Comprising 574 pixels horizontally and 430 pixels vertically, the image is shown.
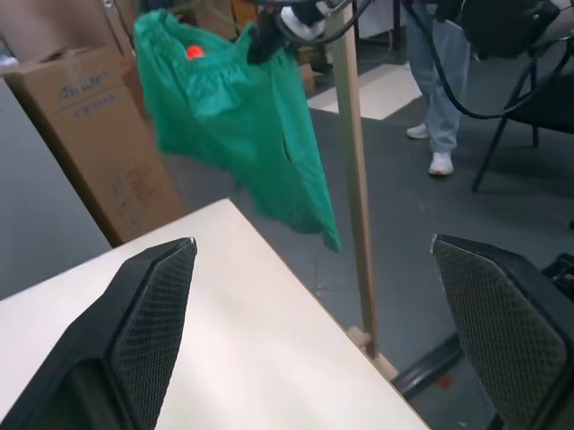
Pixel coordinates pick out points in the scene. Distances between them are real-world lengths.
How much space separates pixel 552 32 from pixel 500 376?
34.0 cm

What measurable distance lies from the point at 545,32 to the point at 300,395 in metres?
0.358

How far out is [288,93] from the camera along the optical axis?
0.446 meters

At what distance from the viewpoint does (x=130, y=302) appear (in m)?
0.066

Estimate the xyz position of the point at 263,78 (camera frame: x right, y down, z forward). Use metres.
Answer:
(-0.030, -0.171, 0.439)

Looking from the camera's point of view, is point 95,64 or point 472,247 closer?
point 472,247

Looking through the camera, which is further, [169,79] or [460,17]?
[169,79]

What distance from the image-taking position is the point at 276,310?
326mm

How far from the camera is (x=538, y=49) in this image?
30.9cm

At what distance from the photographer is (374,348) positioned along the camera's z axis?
1.113m

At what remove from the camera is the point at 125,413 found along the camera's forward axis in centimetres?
6.2

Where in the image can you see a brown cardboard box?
(82, 117)

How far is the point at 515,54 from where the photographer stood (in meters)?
0.307

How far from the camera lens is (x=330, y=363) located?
0.276m

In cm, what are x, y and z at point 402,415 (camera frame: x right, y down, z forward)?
(7.9, 13.7, 24.1)

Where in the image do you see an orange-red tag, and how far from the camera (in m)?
(193, 53), 0.467 m

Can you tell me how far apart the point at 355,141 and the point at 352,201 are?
150 mm

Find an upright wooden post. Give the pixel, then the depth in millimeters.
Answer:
(352, 161), 726 millimeters

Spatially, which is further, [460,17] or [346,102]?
[346,102]
